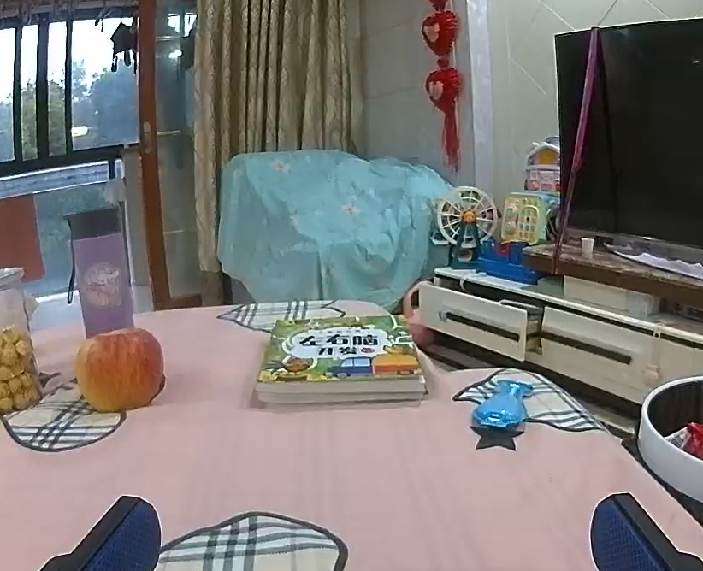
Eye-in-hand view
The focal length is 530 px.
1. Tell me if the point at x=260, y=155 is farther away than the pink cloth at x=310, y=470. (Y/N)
Y
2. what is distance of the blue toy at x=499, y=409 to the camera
Approx. 41 cm
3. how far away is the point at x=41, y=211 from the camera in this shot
Approx. 336 cm
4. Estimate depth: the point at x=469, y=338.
Approx. 179 cm
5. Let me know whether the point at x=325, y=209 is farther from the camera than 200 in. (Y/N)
N
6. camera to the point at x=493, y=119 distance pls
Approx. 215 cm
